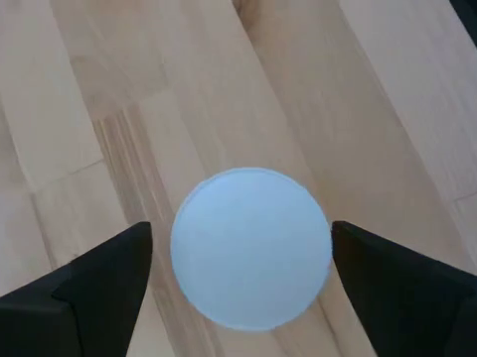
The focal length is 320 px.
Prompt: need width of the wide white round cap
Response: 4.3 centimetres

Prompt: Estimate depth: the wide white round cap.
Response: 8.6 centimetres

